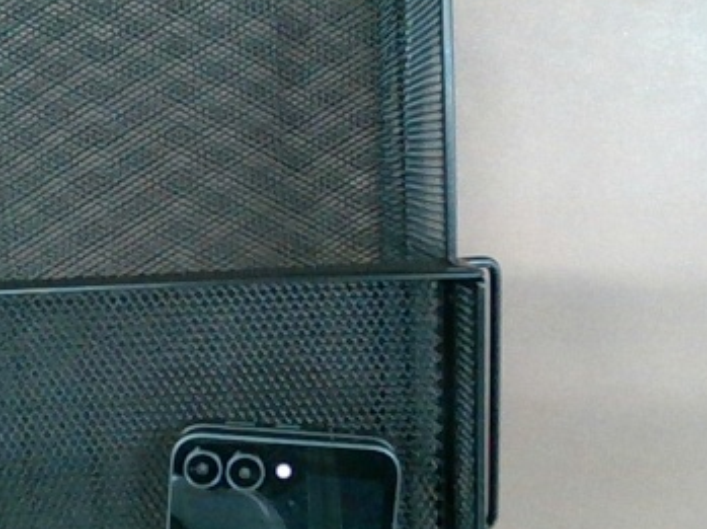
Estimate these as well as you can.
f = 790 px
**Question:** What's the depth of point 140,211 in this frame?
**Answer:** Approximately 0.357m

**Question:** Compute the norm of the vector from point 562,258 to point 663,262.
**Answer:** Approximately 0.049m

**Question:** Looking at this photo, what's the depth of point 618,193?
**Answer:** Approximately 0.388m

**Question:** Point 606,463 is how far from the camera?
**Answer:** Approximately 0.406m

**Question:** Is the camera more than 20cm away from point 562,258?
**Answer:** Yep

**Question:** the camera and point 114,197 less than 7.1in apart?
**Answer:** Nope

